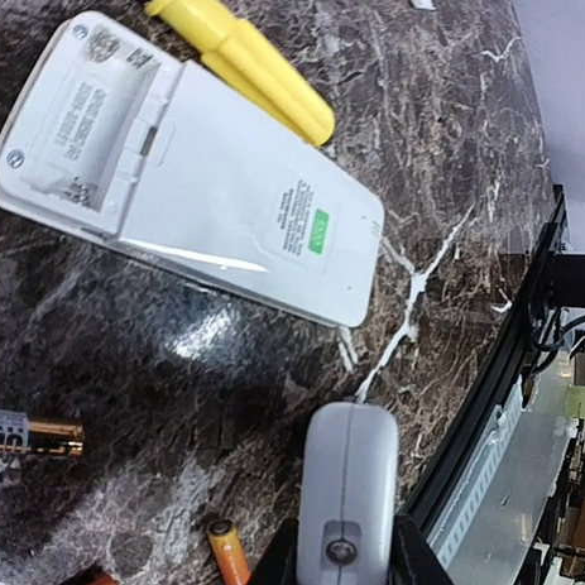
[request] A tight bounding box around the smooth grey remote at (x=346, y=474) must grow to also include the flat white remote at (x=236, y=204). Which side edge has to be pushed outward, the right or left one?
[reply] left
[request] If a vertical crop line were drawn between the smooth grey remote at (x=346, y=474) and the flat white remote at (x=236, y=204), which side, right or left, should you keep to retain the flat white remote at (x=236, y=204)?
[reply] left
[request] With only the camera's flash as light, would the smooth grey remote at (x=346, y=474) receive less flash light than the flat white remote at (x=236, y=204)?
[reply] no
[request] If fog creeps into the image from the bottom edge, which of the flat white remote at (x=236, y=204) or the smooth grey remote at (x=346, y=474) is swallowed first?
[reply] the smooth grey remote
